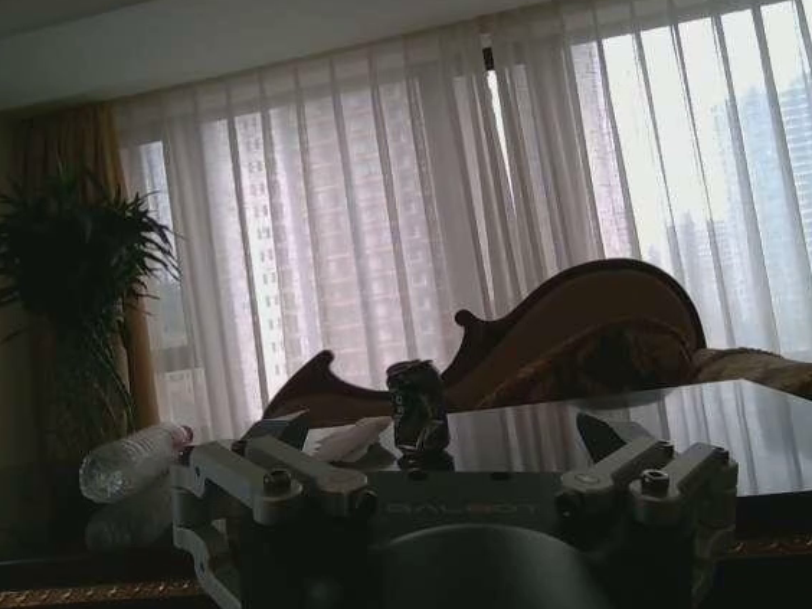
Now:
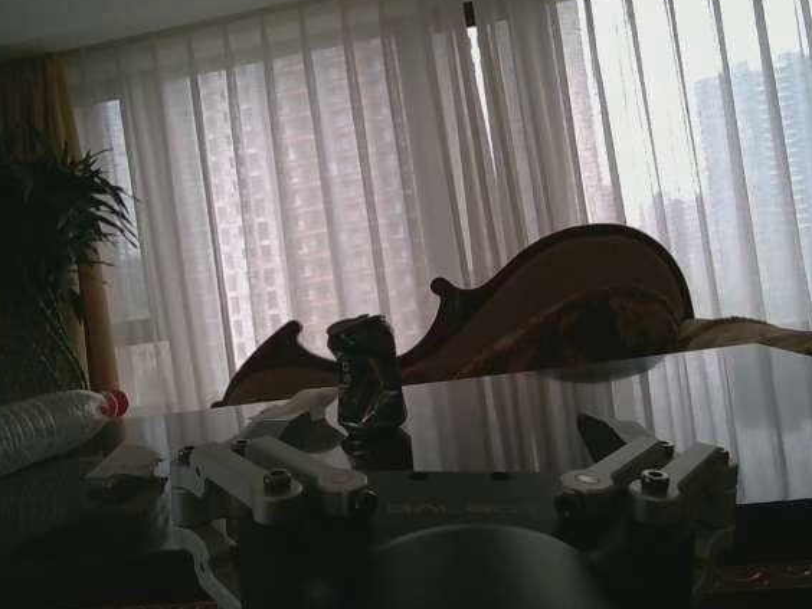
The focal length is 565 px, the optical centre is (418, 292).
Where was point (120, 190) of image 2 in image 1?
[165, 228]
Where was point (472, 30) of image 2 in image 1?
[491, 74]
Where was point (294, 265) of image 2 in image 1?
[324, 299]
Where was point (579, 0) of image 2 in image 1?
[592, 44]
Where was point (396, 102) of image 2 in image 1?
[420, 143]
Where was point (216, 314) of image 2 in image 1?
[250, 344]
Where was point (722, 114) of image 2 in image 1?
[731, 150]
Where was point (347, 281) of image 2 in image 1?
[374, 313]
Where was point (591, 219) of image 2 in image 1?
[606, 252]
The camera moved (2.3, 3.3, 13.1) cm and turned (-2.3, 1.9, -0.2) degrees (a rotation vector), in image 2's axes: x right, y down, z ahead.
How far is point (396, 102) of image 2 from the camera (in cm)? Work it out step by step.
Same point in image 1: (420, 143)
Lens distortion: small
Corrected for the turn = (420, 143) rotated by (2.3, -1.9, 0.2) degrees = (402, 118)
Disparity in y = 118 - 102 = 16 px
Pixels from centre = 118 - 292 = -174 px
Depth = (focal length * move down - pixels from centre * move ahead) / disparity = (565 * 3.3 - (-174) * 13.1) / 16 = (1864.5 - (-2279.4)) / 16 = 4143.9 / 16 = 259.0 cm
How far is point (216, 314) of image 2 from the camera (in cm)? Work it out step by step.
Same point in image 1: (250, 344)
Lens distortion: small
Corrected for the turn = (250, 344) rotated by (2.3, -1.9, 0.2) degrees = (230, 321)
Disparity in x = 230 - 216 = 14 px
Pixels from centre = 230 - 418 = -188 px
Depth = (focal length * move right - pixels from centre * move ahead) / disparity = (565 * 2.3 - (-188) * 13.1) / 14 = (1299.5 - (-2462.8)) / 14 = 3762.3 / 14 = 268.7 cm
